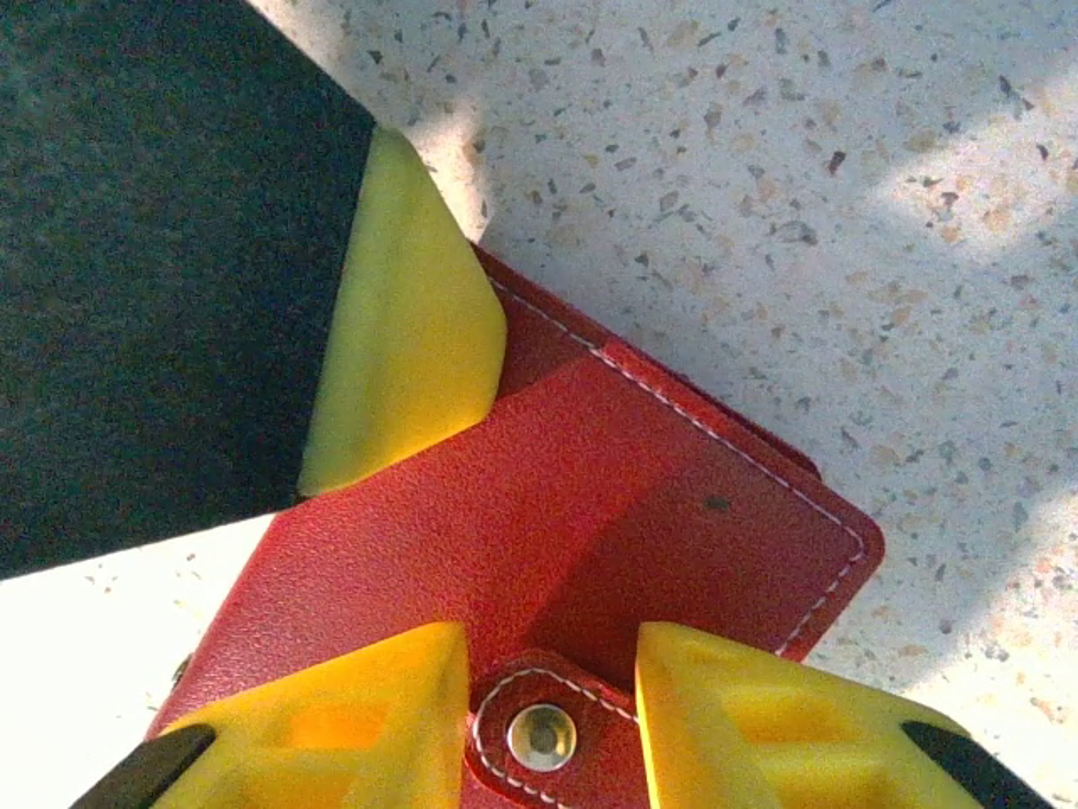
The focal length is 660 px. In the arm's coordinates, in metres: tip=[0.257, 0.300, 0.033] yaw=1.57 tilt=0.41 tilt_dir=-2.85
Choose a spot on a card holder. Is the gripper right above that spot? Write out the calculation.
Card holder: pixel (571, 506)
Spot straight below the gripper: (553, 649)
Error right in the picture ~ 0.003 m
Error up in the picture ~ 0.021 m
Picture right, in the arm's axes = (cos(yaw), sin(yaw)) = (cos(1.57), sin(1.57)) = (0.001, 1.000)
Picture up, in the arm's axes = (-sin(yaw), cos(yaw)) = (-1.000, 0.001)
Move = error right * picture right + error up * picture up = 0.003 * (0.001, 1.000) + 0.021 * (-1.000, 0.001) = (-0.021, 0.003) m
New position = tip + move = (0.257, 0.300) + (-0.021, 0.003) = (0.236, 0.303) m
Length of the move = sqrt((-0.021)**2 + 0.003**2) = 0.021 m
Lined up (within 0.02 m)? 0.021 >= 0.02, so no
